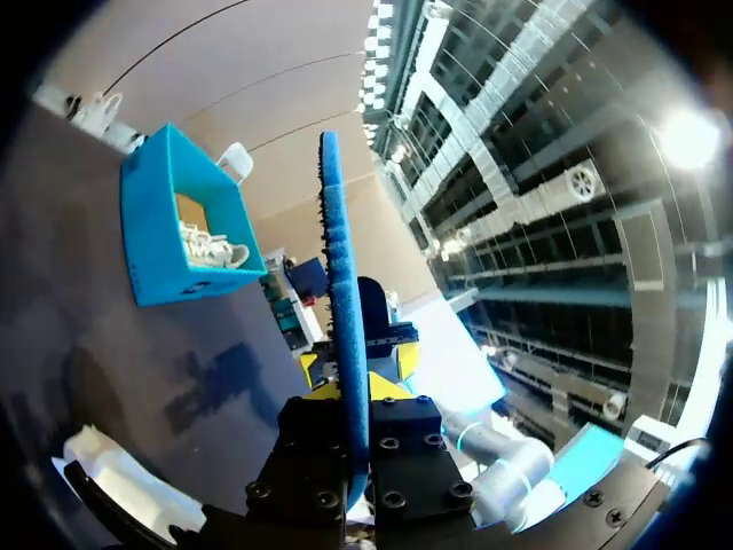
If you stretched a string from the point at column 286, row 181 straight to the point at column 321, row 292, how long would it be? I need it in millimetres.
Roughly 1387 millimetres.
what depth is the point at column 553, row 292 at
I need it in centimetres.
Roughly 448.9 centimetres.
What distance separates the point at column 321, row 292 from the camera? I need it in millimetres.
Roughly 1835 millimetres.
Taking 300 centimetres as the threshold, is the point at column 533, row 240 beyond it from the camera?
Yes.
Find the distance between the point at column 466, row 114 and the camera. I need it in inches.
Roughly 167.1 inches.
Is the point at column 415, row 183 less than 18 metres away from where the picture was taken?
Yes.
